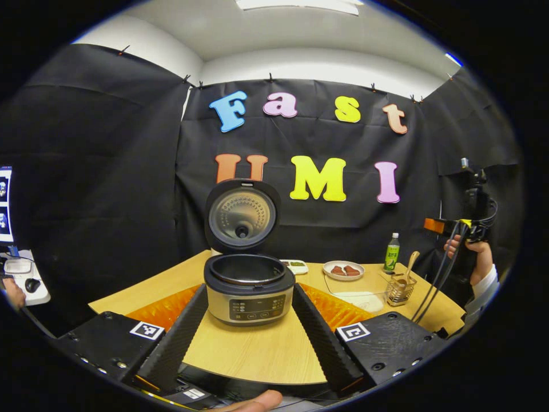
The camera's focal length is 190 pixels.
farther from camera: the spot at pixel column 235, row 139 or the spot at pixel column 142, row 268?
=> spot at pixel column 235, row 139
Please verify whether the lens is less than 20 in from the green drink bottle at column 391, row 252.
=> nope
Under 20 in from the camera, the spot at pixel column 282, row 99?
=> nope
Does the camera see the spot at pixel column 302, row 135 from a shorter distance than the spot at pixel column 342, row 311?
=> nope
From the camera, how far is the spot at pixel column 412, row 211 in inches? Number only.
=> 37.9
